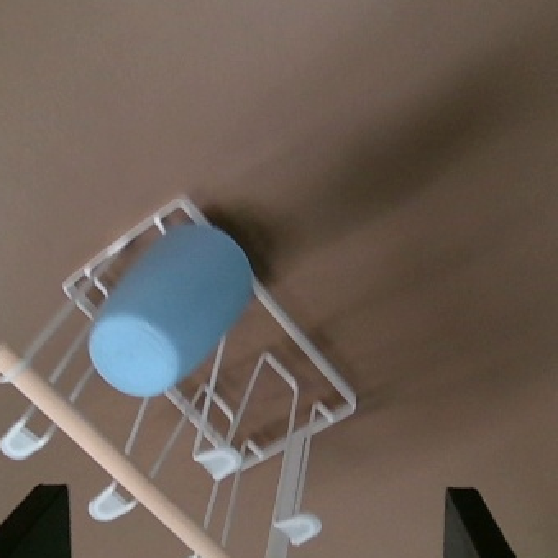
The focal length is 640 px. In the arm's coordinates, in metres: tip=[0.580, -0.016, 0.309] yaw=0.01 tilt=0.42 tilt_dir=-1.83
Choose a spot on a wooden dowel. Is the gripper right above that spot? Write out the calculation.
Wooden dowel: pixel (5, 361)
Spot straight below the gripper: (336, 136)
Offset right in the picture ≈ -0.165 m
Offset up in the picture ≈ -0.073 m
Picture right, in the arm's axes = (cos(yaw), sin(yaw)) = (cos(0.01), sin(0.01)) = (1.000, 0.010)
Picture up, in the arm's axes = (-sin(yaw), cos(yaw)) = (-0.010, 1.000)
Move = offset right × picture right + offset up × picture up = -0.165 × (1.000, 0.010) + (-0.073) × (-0.010, 1.000) = (-0.164, -0.075) m
Target = tip + move = (0.580, -0.016) + (-0.164, -0.075) = (0.416, -0.091) m
Distance to move = √((-0.164)² + (-0.075)²) = 0.180 m
Lined up (within 0.02 m)? 0.180 ≥ 0.02, so no
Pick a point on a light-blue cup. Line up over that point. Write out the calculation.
Light-blue cup: pixel (161, 320)
Spot straight below the gripper: (336, 136)
Offset right in the picture ≈ -0.085 m
Offset up in the picture ≈ -0.058 m
Picture right, in the arm's axes = (cos(yaw), sin(yaw)) = (cos(0.01), sin(0.01)) = (1.000, 0.010)
Picture up, in the arm's axes = (-sin(yaw), cos(yaw)) = (-0.010, 1.000)
Move = offset right × picture right + offset up × picture up = -0.085 × (1.000, 0.010) + (-0.058) × (-0.010, 1.000) = (-0.084, -0.059) m
Target = tip + move = (0.580, -0.016) + (-0.084, -0.059) = (0.496, -0.075) m
Distance to move = √((-0.084)² + (-0.059)²) = 0.103 m
Lined up to begin with (within 0.02 m)? 0.103 ≥ 0.02, so no
